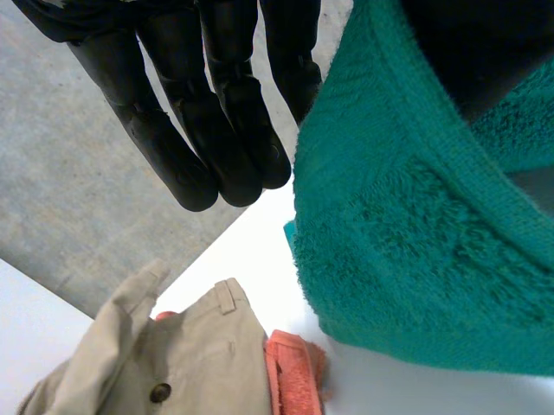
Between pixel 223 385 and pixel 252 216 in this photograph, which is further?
pixel 252 216

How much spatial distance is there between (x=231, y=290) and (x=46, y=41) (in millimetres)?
454

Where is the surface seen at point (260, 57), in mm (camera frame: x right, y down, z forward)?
(-29, -263, 582)

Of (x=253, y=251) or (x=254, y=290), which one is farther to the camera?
(x=253, y=251)

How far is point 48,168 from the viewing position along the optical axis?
20.71 inches

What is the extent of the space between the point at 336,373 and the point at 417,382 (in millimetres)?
57

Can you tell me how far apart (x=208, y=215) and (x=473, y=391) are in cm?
51.0

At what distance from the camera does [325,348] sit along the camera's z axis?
0.251m

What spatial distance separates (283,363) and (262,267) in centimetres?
18.0

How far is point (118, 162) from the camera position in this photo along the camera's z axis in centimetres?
55.3

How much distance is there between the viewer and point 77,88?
1.678 ft

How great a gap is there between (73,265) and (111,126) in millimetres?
244

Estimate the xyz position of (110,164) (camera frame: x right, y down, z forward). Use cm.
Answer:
(-27.3, -7.5, 55.0)

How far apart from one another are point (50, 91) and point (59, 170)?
0.119 m

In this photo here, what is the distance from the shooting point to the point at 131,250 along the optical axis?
1.946 ft

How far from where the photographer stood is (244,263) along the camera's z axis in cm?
46.6

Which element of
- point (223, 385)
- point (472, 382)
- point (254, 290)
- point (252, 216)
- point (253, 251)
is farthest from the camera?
point (252, 216)

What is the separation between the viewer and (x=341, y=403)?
21.1cm

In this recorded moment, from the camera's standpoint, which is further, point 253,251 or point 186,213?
point 186,213

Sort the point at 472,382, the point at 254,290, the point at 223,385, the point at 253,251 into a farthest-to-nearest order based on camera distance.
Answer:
the point at 253,251 > the point at 254,290 > the point at 223,385 > the point at 472,382

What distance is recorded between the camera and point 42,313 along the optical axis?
507 mm

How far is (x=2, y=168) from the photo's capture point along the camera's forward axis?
508 millimetres

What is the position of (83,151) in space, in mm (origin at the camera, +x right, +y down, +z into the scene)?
(-308, -93, 535)
